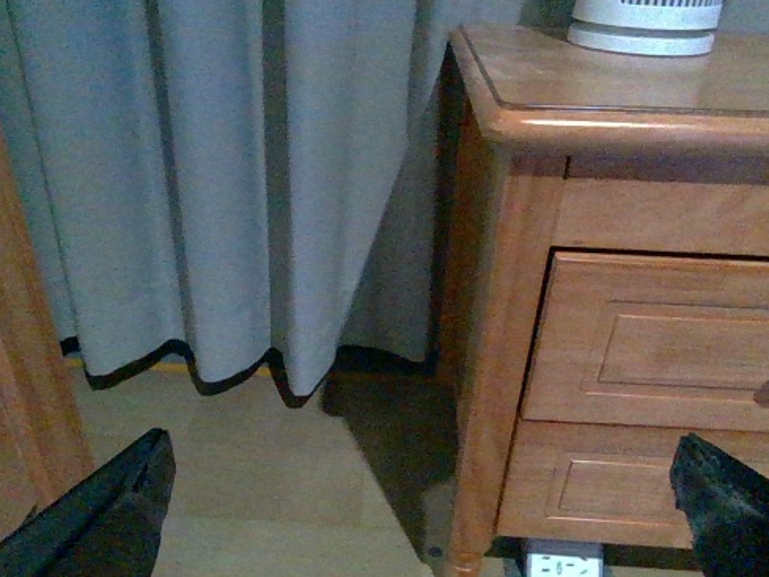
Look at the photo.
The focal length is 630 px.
The drawer near (719, 345) lies roughly 429 millimeters from the fingertips.
